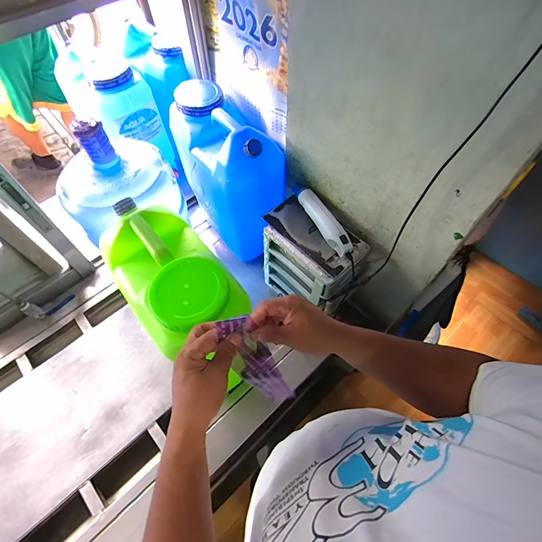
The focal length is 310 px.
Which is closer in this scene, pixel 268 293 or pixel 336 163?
pixel 336 163

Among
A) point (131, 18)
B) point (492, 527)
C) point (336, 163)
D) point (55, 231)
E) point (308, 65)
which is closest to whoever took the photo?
point (492, 527)

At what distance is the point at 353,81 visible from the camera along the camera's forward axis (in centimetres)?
52.5

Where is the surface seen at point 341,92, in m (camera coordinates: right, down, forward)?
(0.124, -0.316, 0.557)

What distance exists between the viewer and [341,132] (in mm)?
612

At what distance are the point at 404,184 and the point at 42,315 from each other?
39.53 inches

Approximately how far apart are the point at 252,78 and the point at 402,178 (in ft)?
1.56

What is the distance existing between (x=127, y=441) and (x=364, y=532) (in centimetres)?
71.4

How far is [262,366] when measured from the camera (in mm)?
432

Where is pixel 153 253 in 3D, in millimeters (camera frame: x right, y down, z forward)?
(-199, -29, 533)

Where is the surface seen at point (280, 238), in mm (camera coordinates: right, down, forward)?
(23, -78, 763)

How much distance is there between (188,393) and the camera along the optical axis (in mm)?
350

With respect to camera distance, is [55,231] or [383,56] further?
[55,231]

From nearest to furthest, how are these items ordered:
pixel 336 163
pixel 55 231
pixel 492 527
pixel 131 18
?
pixel 492 527, pixel 336 163, pixel 55 231, pixel 131 18

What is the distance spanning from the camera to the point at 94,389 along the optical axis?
850 millimetres

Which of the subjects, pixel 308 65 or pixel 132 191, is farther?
pixel 132 191

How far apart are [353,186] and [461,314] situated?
1.42m

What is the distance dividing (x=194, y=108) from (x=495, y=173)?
2.226 ft

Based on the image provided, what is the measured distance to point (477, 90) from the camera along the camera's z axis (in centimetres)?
41.8

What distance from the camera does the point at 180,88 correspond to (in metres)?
0.81

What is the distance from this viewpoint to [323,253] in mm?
735

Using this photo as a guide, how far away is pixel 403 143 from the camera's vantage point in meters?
0.52

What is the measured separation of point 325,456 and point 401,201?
1.528 feet
